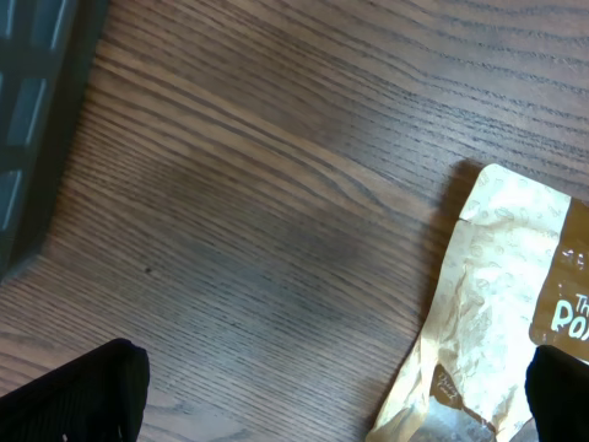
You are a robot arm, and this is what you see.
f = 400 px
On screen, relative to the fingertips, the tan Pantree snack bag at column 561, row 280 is higher.
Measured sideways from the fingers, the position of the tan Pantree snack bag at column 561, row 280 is 10.0 cm to the right.
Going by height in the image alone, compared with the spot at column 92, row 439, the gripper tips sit higher.
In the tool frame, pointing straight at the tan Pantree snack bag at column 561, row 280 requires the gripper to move down.
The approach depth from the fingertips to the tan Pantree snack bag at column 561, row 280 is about 7.4 cm.
